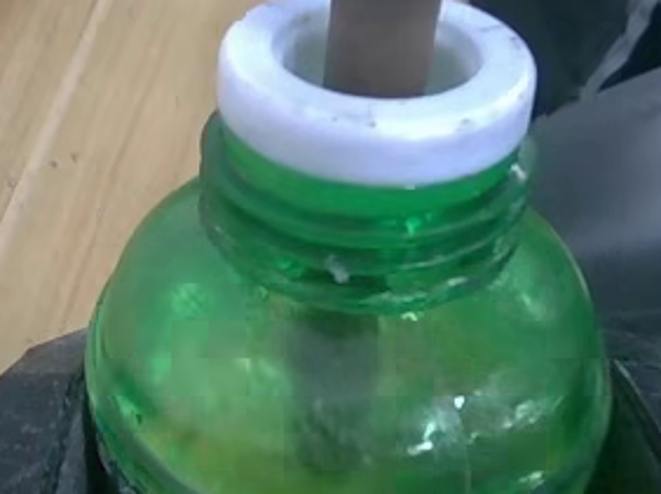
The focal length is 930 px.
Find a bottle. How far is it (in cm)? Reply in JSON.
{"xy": [348, 378], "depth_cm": 6.4}
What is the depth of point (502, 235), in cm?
6.6
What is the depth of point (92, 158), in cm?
21.1
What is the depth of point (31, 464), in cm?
6.9
